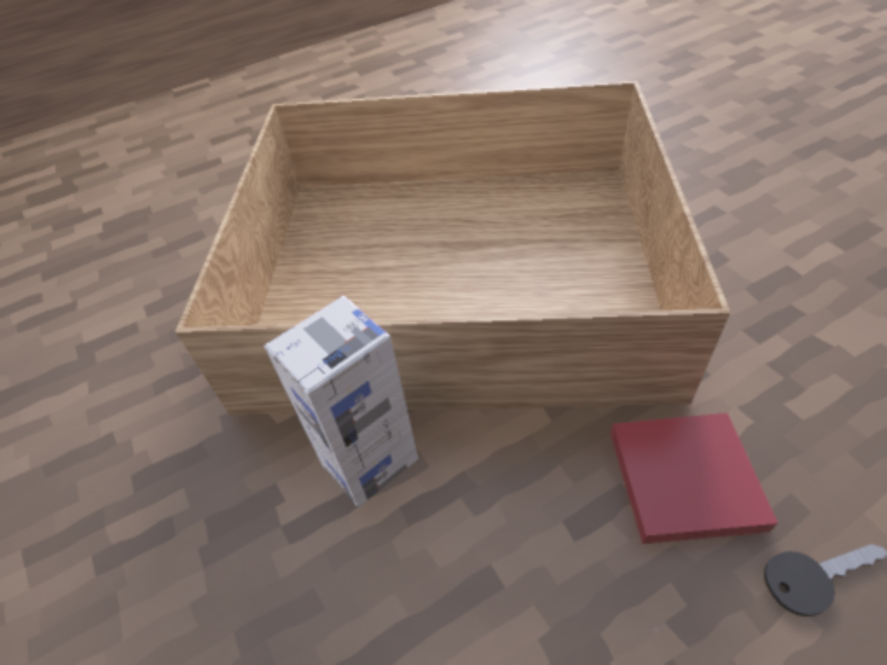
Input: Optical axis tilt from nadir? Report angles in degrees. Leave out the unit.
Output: 41
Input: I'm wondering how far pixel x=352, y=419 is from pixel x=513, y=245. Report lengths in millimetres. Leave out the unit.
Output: 179
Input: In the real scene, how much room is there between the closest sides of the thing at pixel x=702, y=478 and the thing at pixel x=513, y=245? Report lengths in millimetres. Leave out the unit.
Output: 12
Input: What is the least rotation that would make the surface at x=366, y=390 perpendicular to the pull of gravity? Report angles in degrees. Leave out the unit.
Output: 90
